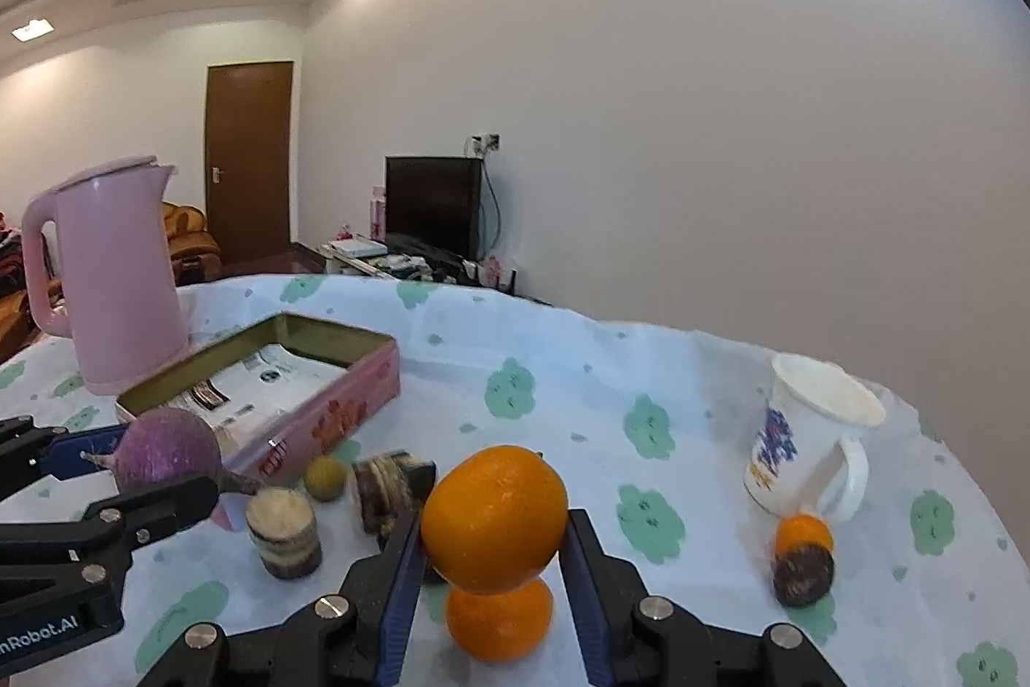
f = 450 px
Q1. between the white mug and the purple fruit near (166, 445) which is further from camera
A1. That's the white mug.

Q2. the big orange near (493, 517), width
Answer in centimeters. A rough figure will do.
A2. Maybe 4 centimeters.

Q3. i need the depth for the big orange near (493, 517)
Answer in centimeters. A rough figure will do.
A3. Close to 10 centimeters.

